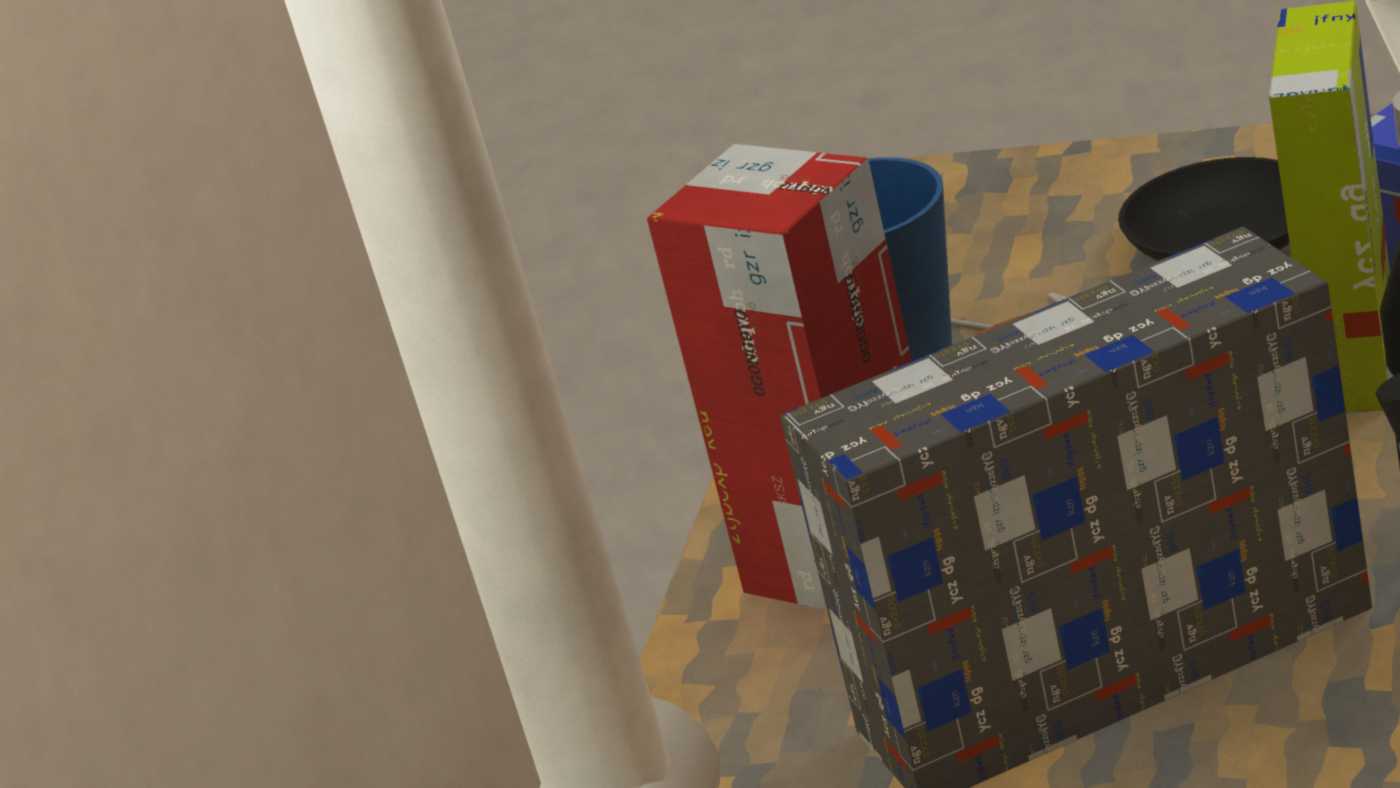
Operator: Which of these two is further from the camera: the box at pixel (x=775, y=329), the bowl at pixel (x=1206, y=206)?
1) the box
2) the bowl
Robot: 2
Operator: Give the 3D distance separating the bowl at pixel (x=1206, y=206) and the box at pixel (x=775, y=329).
1) 1.55 m
2) 0.40 m
3) 3.04 m
4) 0.79 m
Robot: 2
Operator: does the spot at (x=3, y=443) sit closer to the lens than the spot at (x=372, y=73) does
1) No
2) Yes
Robot: 1
Operator: Depth comparison between the spot at (x=1045, y=419) and the spot at (x=1239, y=159): which is farther?
1) the spot at (x=1239, y=159)
2) the spot at (x=1045, y=419)
Robot: 1
Operator: Tell me: the spot at (x=1256, y=603) or the spot at (x=393, y=574), which is nearer the camera?
1) the spot at (x=1256, y=603)
2) the spot at (x=393, y=574)
Robot: 1
